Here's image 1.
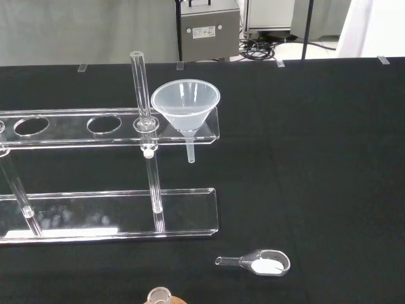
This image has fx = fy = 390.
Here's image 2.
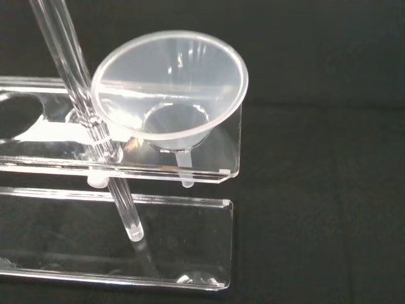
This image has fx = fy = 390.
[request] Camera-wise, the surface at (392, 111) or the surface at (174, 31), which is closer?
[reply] The surface at (174, 31)
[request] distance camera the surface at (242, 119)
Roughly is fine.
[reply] Approximately 20 inches
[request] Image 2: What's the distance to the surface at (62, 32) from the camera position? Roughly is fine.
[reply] Approximately 8 inches
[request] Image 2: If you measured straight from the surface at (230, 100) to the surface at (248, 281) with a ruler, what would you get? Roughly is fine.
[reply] Approximately 9 inches
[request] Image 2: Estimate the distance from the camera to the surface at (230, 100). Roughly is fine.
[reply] Approximately 9 inches
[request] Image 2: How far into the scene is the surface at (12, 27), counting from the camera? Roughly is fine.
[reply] Approximately 25 inches
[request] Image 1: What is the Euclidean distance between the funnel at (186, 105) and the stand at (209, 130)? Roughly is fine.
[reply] Approximately 2 inches
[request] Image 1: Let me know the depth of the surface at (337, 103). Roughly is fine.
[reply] Approximately 35 inches
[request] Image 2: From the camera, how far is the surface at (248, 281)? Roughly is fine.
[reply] Approximately 15 inches
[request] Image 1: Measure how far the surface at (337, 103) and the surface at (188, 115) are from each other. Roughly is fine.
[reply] Approximately 21 inches
